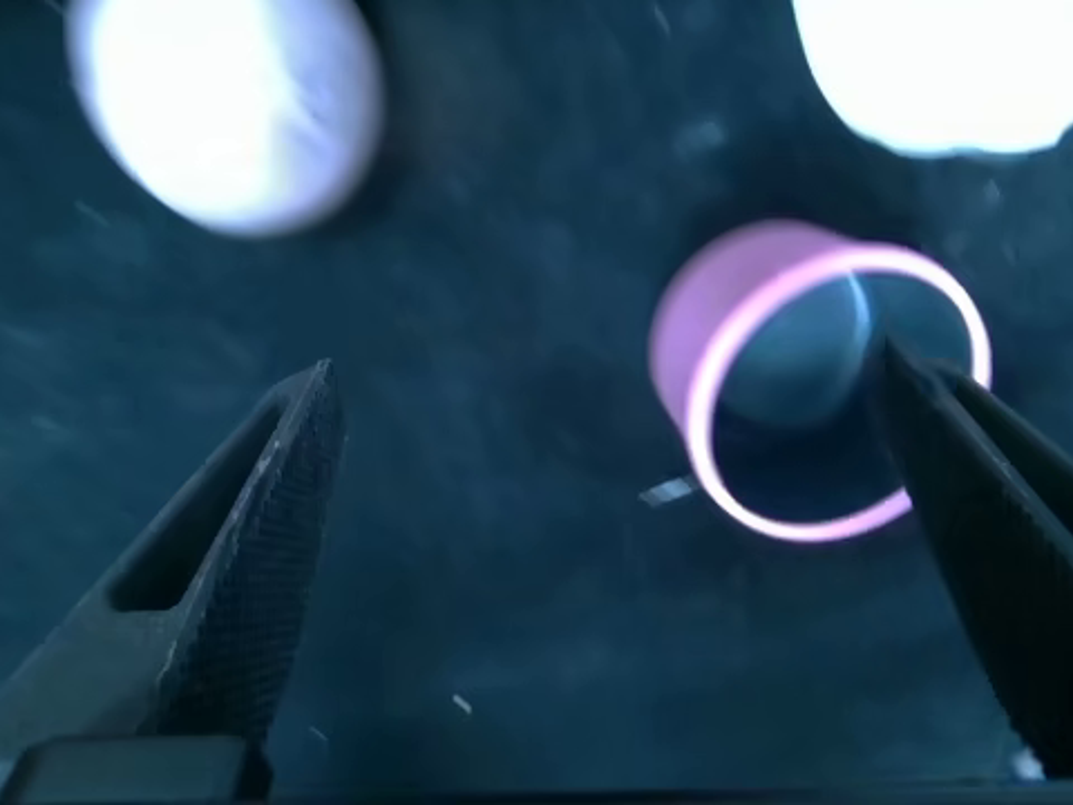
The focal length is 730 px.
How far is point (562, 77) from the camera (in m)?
0.206
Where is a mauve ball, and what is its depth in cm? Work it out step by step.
Location: (229, 86)
Edge pixels: (88, 118), (381, 118)
Apparent span = 381 − 88 = 293 px
True span ≈ 6.6 cm
Depth = focal length × true span ÷ apparent span = 730 × 6.6 ÷ 293 = 16.4 cm
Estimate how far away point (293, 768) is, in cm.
29.2
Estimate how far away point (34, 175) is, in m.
0.197
